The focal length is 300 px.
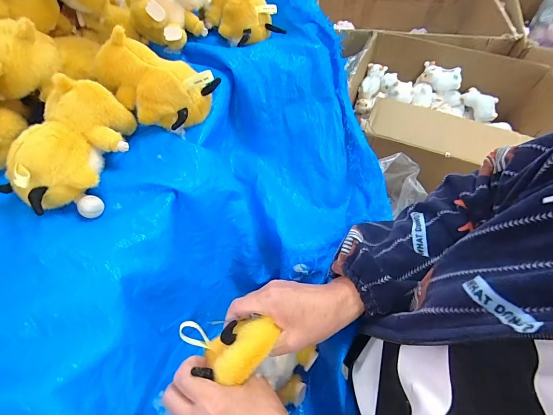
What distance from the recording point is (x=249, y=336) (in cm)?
28.4

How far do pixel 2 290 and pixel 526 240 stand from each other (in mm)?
428

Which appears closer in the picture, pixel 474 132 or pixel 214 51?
pixel 214 51

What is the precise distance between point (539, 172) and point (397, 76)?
3.262 feet

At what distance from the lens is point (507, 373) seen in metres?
0.186

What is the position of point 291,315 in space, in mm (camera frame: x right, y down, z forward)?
(14, 102, 289)

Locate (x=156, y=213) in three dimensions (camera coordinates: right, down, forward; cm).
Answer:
(-13.2, 0.7, 33.4)

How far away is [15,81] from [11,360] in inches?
11.47

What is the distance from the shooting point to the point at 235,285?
0.453 metres

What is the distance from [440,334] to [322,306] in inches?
4.15

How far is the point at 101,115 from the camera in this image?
0.336 m

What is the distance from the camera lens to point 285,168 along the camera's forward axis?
0.521 meters

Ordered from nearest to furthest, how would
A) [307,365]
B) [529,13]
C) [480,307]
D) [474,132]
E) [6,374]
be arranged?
[480,307], [6,374], [307,365], [474,132], [529,13]

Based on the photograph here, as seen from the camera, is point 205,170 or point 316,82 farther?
point 316,82

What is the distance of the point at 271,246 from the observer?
0.447m

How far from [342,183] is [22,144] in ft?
1.405

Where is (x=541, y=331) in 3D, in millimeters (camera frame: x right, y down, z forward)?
(140, 66, 163)

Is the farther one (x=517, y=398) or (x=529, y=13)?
(x=529, y=13)

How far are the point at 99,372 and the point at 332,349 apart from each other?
0.227 metres

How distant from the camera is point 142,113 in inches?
14.71

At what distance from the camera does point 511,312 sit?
0.189 metres

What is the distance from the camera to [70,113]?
323 millimetres

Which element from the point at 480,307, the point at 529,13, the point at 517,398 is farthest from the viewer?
the point at 529,13
